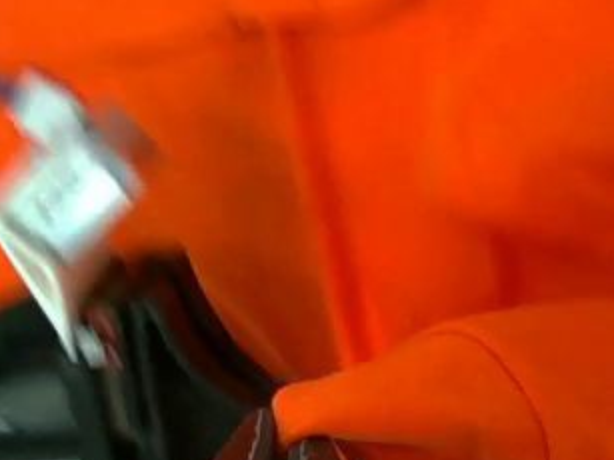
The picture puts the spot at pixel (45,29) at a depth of 44 cm.
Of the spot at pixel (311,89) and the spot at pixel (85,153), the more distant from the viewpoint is the spot at pixel (311,89).
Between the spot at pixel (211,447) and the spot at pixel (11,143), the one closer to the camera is the spot at pixel (211,447).
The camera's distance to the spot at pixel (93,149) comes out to 25 cm.
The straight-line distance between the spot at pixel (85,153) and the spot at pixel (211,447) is 12 cm.
